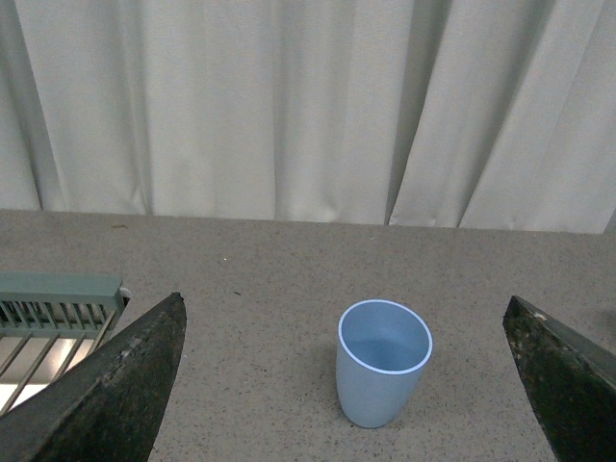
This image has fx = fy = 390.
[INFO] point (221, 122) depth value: 566mm.
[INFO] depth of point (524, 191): 627mm.
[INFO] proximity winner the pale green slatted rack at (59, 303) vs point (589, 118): The pale green slatted rack at (59, 303).
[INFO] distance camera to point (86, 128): 582mm.
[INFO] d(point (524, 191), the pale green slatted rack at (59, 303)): 702mm.
